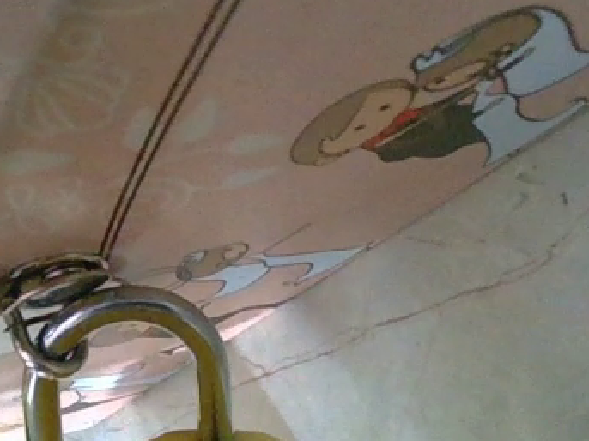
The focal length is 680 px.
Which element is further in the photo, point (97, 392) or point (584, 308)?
point (97, 392)

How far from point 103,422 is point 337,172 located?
0.402 ft

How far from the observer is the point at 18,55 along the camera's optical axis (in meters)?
0.04

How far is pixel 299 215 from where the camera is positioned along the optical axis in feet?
0.28

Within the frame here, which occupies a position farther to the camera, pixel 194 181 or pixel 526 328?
pixel 526 328

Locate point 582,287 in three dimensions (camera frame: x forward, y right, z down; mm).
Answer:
(88, 35, 8)

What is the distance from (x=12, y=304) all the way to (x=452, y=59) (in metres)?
0.05

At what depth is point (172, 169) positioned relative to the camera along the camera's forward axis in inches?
2.55

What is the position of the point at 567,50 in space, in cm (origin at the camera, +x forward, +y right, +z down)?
(7.1, 2.7, -1.7)

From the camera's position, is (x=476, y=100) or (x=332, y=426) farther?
(x=332, y=426)

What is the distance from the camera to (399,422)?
0.11 meters

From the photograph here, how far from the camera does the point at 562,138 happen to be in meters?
0.09

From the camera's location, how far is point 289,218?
8.6 cm

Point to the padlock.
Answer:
[220,395]

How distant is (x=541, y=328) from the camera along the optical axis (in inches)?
3.61

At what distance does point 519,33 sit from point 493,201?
0.04 m

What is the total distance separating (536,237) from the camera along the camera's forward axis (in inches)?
3.63

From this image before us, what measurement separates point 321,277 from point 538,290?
3.7 centimetres
